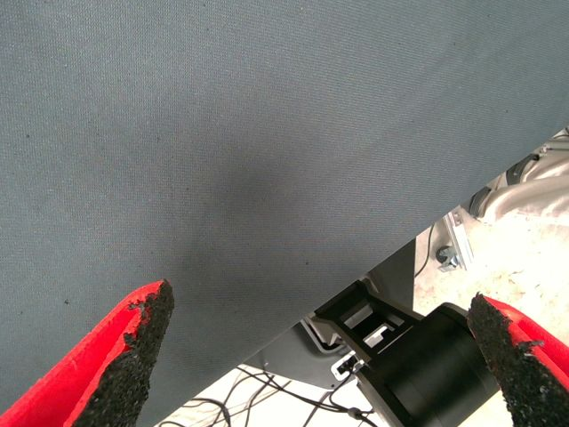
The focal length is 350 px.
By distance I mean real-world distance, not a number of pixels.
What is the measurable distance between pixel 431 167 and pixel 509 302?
4.995 ft

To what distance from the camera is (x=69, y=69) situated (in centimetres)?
13.0

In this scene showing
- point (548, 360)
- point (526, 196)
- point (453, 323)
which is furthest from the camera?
point (526, 196)

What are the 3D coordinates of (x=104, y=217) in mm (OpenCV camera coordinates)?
(-79, 0, 146)

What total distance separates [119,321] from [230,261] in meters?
0.091

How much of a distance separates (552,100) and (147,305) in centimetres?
25.1

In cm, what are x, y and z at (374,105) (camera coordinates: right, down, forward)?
(4.2, -5.6, 17.4)

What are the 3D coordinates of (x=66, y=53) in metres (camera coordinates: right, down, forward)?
(-0.085, -0.062, 0.129)

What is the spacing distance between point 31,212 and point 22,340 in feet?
0.184

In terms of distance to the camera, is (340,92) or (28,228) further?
(340,92)

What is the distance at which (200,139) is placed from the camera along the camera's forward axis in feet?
0.496

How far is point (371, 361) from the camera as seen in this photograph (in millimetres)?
471

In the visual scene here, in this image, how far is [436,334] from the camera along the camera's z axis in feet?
1.464

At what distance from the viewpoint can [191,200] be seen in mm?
156

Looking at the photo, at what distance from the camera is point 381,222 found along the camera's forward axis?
0.190 m

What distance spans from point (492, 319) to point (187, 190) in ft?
0.407

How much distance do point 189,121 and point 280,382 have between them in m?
0.906

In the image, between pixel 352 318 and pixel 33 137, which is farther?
pixel 352 318

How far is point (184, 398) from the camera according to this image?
0.175 meters

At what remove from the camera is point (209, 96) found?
0.148 m

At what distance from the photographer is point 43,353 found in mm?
149

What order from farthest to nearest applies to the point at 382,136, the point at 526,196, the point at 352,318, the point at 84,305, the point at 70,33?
the point at 526,196, the point at 352,318, the point at 382,136, the point at 84,305, the point at 70,33

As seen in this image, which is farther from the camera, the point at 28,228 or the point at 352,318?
the point at 352,318
